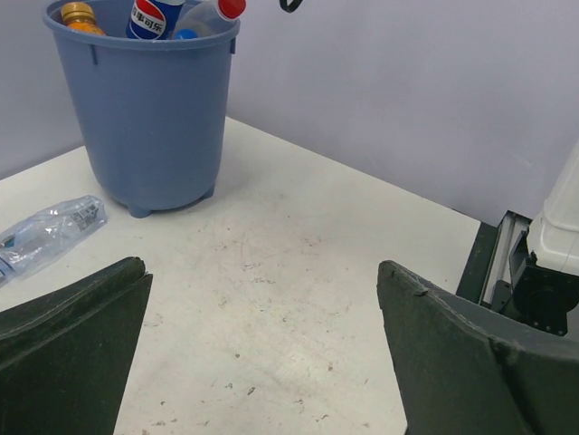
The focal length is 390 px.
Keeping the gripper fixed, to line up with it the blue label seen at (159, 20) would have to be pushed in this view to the right.
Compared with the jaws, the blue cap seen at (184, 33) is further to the left in the image.
